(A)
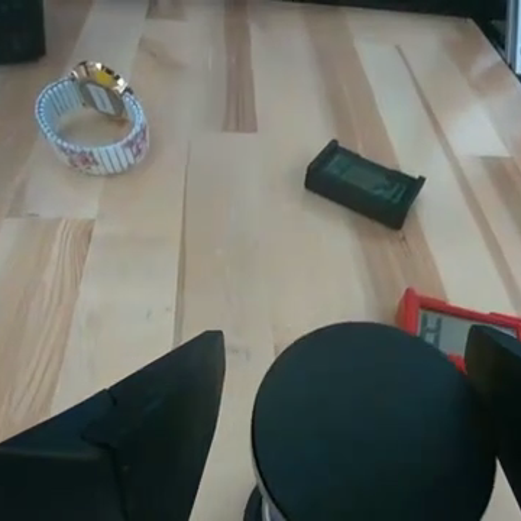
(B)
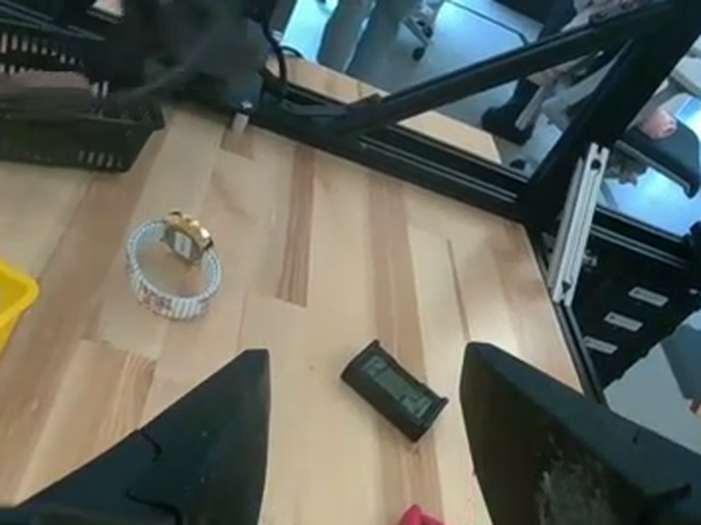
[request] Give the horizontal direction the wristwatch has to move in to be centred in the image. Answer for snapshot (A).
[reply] right
